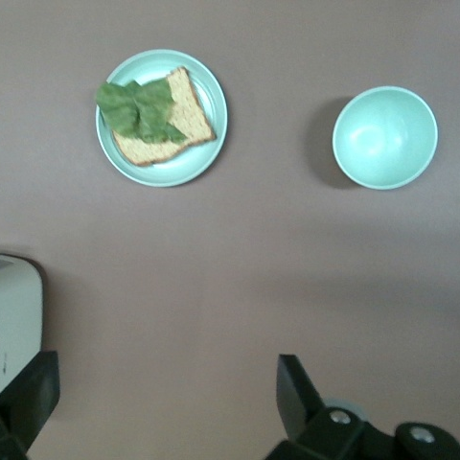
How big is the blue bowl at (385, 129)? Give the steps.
True span ≈ 13.6 cm
Opposite edges: (350, 102), (421, 173)
Apparent span = √((421 − 350)² + (173 − 102)²) = 100 px
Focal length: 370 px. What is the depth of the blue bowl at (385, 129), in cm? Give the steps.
Depth = focal length × true span ÷ apparent span = 370 × 13.6 ÷ 100 = 50.3 cm
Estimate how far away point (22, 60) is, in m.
0.595
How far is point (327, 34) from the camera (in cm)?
54.1
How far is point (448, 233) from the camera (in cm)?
55.3
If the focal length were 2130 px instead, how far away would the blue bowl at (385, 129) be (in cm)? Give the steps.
Depth = focal length × true span ÷ apparent span = 2130 × 13.6 ÷ 100 = 289.7 cm
